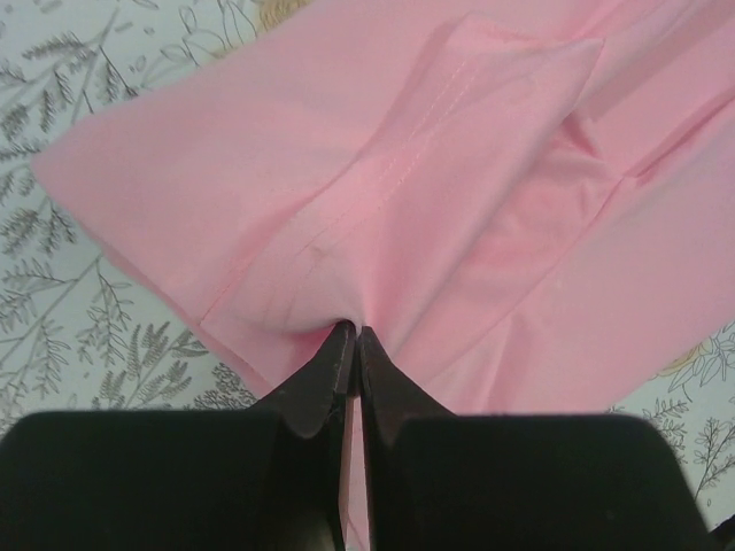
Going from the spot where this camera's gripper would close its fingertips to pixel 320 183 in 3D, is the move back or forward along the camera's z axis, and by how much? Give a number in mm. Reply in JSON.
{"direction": "forward", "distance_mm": 55}

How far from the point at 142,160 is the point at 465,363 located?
0.188 metres

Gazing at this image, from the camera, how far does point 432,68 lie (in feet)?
0.646

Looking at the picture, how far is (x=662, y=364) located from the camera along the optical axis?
231 millimetres

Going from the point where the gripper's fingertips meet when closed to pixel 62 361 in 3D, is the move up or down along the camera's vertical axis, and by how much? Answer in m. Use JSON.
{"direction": "down", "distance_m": 0.022}

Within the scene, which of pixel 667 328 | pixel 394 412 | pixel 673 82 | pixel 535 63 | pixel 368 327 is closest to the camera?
pixel 394 412

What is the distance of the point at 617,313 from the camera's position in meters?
0.231

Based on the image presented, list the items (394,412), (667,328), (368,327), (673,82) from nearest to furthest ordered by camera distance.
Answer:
(394,412), (368,327), (673,82), (667,328)

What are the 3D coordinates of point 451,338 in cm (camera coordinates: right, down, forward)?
(4.8, 3.0, 23.0)

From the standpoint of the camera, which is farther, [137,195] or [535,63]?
[137,195]

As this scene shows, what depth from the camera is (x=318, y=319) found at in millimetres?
177

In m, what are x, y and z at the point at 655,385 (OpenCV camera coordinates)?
(0.155, 0.055, 0.233)

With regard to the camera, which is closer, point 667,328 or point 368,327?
point 368,327

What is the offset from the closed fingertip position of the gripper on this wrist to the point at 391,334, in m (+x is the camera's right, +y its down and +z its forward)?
(0.014, 0.004, 0.029)

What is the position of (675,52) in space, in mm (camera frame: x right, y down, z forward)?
(147, -106, 206)

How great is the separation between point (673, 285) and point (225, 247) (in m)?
0.225

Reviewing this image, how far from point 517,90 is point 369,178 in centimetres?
7.2

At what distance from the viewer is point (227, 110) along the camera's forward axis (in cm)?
20.9

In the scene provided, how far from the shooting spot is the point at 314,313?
17.8 centimetres

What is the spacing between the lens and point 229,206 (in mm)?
209

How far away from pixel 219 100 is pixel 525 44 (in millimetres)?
139

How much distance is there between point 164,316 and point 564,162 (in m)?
0.203

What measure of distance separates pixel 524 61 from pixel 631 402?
179mm

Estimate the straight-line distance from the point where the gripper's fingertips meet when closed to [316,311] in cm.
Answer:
3.2

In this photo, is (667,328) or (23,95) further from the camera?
(667,328)

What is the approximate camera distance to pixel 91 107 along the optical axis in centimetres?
19.7

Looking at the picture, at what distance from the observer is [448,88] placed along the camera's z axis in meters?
0.195
